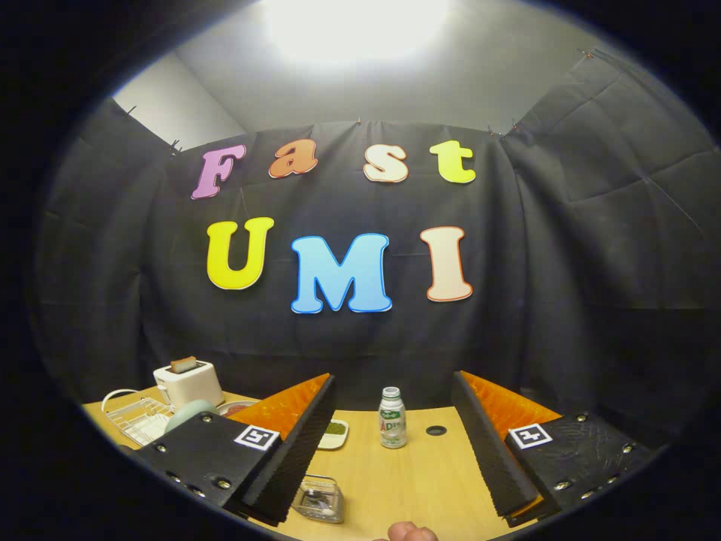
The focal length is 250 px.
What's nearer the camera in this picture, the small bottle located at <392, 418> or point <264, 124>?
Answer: The small bottle located at <392, 418>
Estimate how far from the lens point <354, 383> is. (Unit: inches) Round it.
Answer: 30 inches
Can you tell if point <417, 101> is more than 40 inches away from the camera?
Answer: Yes
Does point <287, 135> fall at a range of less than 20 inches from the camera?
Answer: No
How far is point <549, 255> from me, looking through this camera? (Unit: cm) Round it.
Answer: 66 centimeters
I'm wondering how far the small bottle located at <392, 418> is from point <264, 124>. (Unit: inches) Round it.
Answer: 112 inches
